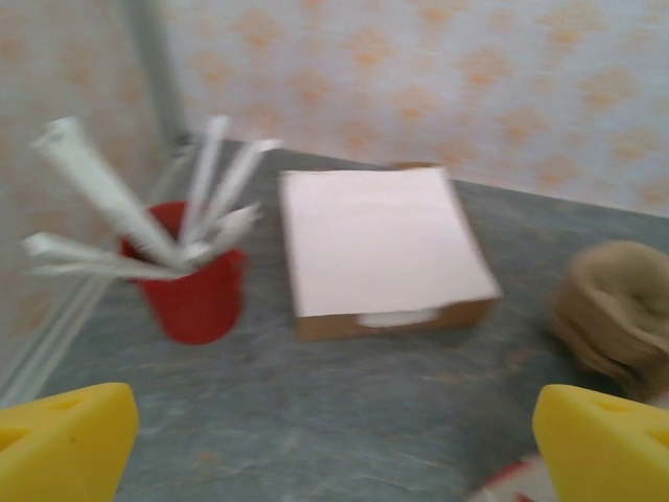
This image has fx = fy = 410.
Operator: From this photo, how wide is the flat napkin box located at (381, 245)?
Robot: Maybe 8.3 inches.
Operator: what depth is the flat napkin box located at (381, 245) at
Robot: I'd say 17.4 inches.
